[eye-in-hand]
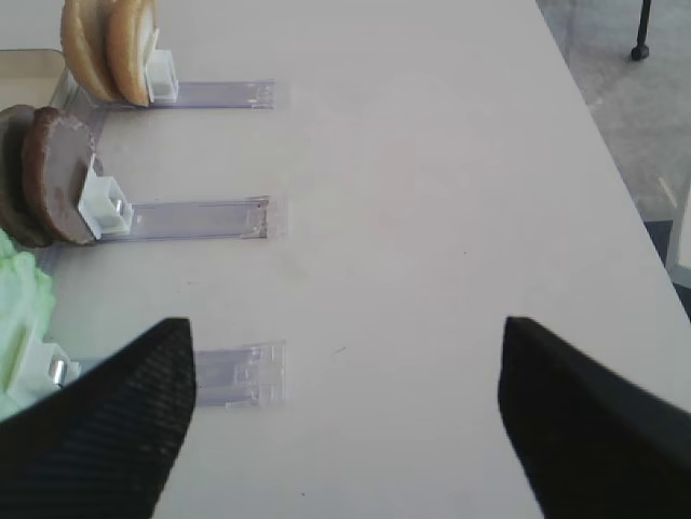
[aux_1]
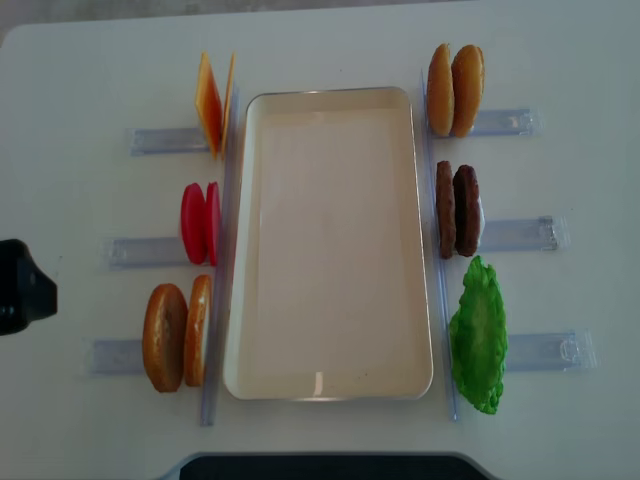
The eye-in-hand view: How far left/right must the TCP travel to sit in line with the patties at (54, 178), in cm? left: 15.5
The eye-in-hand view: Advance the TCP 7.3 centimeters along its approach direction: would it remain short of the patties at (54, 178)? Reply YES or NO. YES
